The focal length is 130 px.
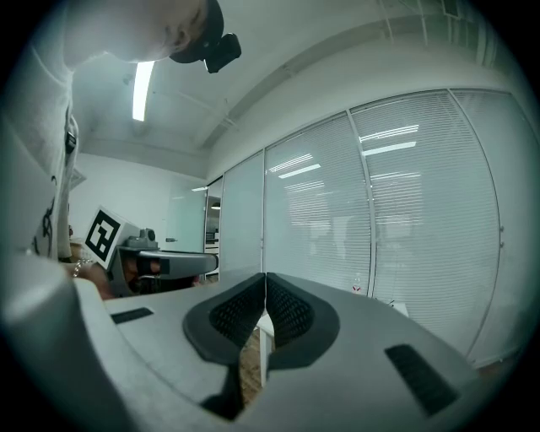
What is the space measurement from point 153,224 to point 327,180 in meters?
3.006

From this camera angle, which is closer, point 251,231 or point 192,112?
point 251,231

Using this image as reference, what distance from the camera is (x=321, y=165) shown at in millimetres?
1081

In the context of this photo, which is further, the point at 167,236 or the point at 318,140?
the point at 167,236

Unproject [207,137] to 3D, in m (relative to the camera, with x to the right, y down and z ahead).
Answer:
(-1.449, -1.774, 2.530)

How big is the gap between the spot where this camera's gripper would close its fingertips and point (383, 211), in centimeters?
100.6

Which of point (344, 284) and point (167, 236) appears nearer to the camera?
point (344, 284)

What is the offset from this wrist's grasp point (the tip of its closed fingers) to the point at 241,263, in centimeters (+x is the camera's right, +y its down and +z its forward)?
(-38.2, 62.8, 153.3)

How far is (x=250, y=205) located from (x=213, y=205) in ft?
5.338

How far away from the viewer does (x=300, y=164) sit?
4.054 feet

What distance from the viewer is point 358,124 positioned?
2.794 ft

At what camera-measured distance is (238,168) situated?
6.525ft

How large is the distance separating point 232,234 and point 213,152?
7.638ft

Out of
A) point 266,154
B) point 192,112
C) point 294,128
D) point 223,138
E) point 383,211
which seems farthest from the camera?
point 223,138

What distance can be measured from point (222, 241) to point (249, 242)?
0.725m

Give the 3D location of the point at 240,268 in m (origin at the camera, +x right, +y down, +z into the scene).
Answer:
(-0.404, 0.756, 1.639)

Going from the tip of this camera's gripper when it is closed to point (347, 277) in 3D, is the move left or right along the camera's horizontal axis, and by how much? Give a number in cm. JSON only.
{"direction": "right", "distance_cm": 60.4}

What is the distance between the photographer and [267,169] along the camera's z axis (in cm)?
152.9

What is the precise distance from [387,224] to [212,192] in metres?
3.120

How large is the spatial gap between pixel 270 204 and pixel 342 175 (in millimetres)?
794

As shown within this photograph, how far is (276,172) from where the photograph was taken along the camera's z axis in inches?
56.41

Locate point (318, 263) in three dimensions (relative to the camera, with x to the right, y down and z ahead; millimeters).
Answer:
(409, 428, 1007)

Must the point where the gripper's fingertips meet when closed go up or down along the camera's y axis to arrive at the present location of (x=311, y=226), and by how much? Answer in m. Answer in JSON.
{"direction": "down", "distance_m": 0.063}

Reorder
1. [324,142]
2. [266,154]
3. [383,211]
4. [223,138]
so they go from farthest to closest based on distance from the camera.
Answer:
1. [223,138]
2. [266,154]
3. [324,142]
4. [383,211]

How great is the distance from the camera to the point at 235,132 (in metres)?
2.241

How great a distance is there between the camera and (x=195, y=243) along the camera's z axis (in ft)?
8.469

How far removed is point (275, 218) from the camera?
1.363 meters
